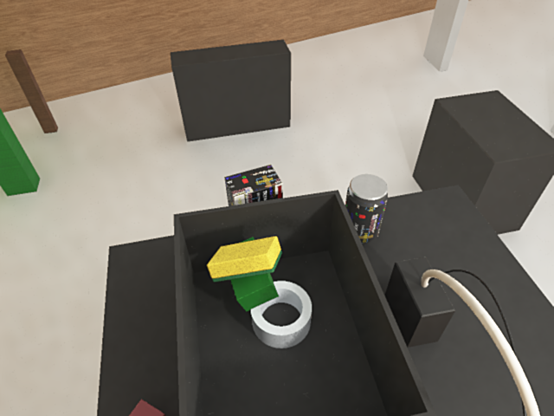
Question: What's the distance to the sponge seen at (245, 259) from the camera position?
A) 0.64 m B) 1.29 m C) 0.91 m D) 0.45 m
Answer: A

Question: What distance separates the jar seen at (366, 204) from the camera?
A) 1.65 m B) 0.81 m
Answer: B

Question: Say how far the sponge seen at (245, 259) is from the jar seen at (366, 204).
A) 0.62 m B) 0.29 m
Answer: B

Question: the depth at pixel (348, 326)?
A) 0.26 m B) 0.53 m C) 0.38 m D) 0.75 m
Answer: D

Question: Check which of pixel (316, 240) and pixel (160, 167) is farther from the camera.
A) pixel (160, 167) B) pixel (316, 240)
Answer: A

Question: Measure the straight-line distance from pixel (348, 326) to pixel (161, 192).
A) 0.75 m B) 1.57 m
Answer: B

